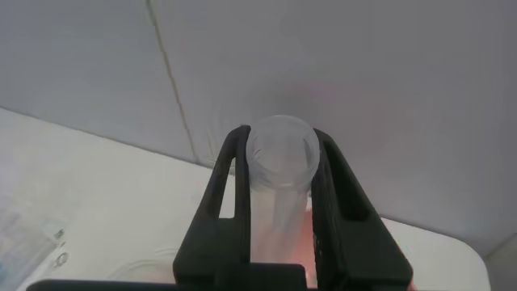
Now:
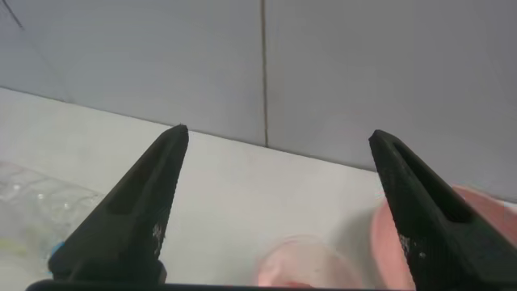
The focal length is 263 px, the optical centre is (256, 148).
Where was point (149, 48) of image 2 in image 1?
[81, 72]
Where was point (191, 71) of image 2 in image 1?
[119, 94]
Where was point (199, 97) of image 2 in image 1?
[132, 118]
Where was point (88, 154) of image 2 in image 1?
[31, 169]
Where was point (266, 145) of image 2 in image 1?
[198, 164]
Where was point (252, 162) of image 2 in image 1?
[180, 181]
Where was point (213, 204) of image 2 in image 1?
[132, 221]
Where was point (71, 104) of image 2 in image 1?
[30, 119]
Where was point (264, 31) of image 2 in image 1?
[167, 62]
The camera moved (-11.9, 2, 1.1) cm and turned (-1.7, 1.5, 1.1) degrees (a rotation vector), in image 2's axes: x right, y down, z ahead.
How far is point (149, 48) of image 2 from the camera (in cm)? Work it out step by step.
In image 1: (81, 72)
Lens distortion: small
Corrected for the turn = (81, 72) rotated by (1.7, -1.5, -1.1) degrees = (68, 66)
Shift in x = 68 - 149 = -81 px
Pixels from centre = 68 - 256 = -188 px
Depth = (focal length * move right - pixels from centre * move ahead) / shift = (263 * (-11.9) - (-188) * 1.1) / (-81) = (-3129.7 - (-206.8)) / (-81) = -2922.9 / (-81) = 36.1 cm
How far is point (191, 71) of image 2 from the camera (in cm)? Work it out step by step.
In image 1: (119, 94)
Lens distortion: small
Corrected for the turn = (119, 94) rotated by (1.7, -1.5, -1.1) degrees = (108, 88)
Shift in x = 108 - 191 = -83 px
Pixels from centre = 108 - 256 = -148 px
Depth = (focal length * move right - pixels from centre * move ahead) / shift = (263 * (-11.9) - (-148) * 1.1) / (-83) = (-3129.7 - (-162.8)) / (-83) = -2966.9 / (-83) = 35.7 cm
